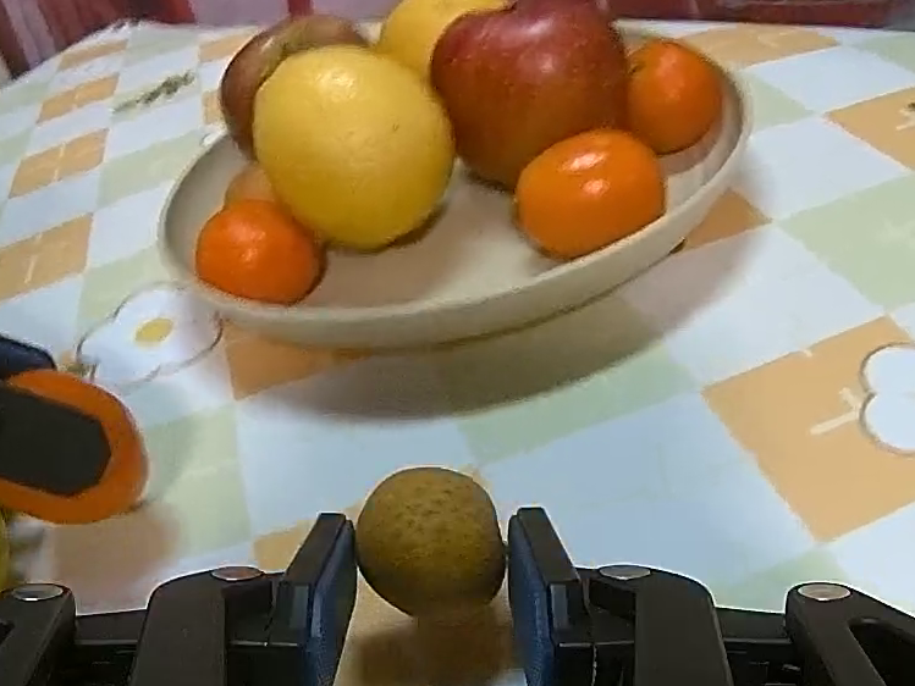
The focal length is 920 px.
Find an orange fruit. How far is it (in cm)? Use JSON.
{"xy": [591, 189], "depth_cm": 23.9}
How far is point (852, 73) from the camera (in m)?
0.33
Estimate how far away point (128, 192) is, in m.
0.39
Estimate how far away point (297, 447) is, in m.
0.23
